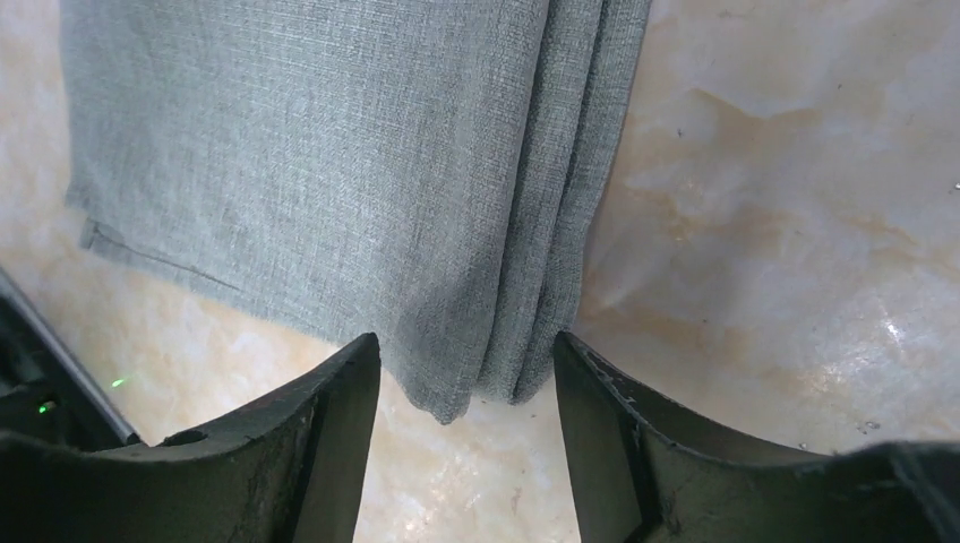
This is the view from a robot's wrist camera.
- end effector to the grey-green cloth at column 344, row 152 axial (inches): 2.4
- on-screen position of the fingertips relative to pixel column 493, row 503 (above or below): above
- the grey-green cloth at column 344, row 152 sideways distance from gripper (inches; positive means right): -1.7
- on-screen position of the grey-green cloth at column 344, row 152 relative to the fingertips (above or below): above
